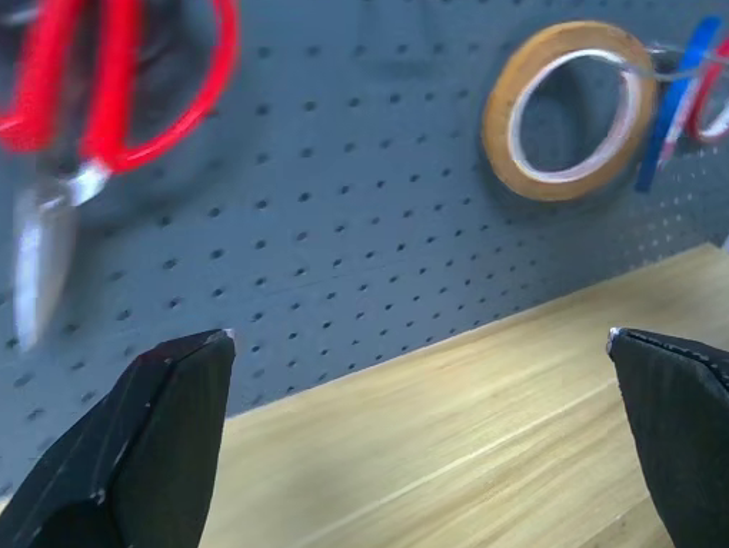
Q: I want to know how far pixel (229, 50) is from the yellow tape at (565, 110).
A: 24.4 cm.
Q: I want to know how far pixel (246, 371) is from pixel (123, 77).
A: 20.2 cm.
Q: I want to know how far pixel (406, 517) is from pixel (346, 73).
A: 24.1 cm.
Q: I want to know how far pixel (533, 306) is from pixel (425, 422).
A: 17.2 cm.
